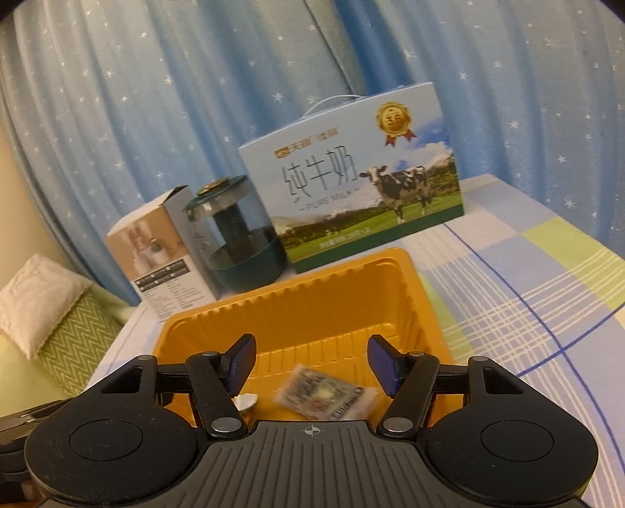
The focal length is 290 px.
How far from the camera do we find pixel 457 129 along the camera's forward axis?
494 mm

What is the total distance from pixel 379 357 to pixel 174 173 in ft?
2.675

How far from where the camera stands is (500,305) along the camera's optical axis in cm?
24.4

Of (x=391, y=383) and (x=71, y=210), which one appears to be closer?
(x=391, y=383)

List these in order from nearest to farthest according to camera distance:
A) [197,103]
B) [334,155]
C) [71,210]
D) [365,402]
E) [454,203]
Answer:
[365,402] < [334,155] < [454,203] < [197,103] < [71,210]

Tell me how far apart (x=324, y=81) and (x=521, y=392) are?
0.537m

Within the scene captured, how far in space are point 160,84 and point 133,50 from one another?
0.164 metres

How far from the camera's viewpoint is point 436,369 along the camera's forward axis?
0.082 metres

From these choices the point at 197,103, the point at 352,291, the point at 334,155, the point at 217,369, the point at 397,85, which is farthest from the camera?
the point at 197,103

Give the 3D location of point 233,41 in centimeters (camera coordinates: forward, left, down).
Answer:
(51.5, 18.8, -54.1)

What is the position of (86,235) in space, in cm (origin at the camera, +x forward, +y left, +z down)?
(101.7, 101.1, -15.5)

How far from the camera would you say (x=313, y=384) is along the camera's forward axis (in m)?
0.230

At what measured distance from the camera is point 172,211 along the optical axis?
0.405m

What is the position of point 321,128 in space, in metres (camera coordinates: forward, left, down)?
(0.338, -0.012, -0.178)

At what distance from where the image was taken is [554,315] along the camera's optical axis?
20.3cm

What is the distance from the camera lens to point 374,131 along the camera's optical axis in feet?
1.114

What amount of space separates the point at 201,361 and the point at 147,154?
86.3 centimetres

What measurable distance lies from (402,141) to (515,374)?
0.996 ft

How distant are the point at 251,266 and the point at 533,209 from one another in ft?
1.416

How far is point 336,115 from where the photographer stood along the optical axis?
0.330 meters

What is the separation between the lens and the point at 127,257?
414mm

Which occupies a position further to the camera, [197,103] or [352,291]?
[197,103]

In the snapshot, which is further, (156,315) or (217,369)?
(156,315)
